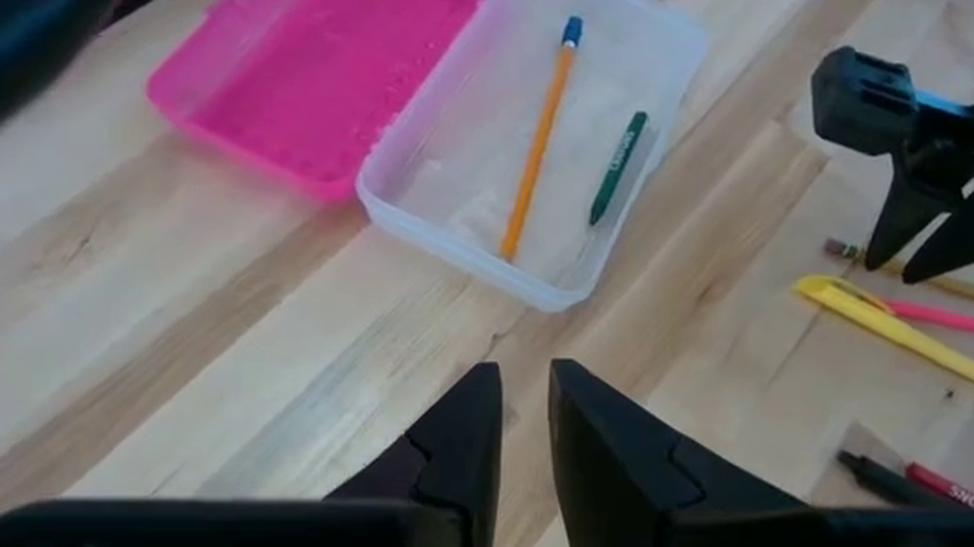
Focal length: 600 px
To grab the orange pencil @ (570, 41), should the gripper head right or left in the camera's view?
Right.
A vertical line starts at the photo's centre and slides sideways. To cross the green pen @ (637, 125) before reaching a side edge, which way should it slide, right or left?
Right.
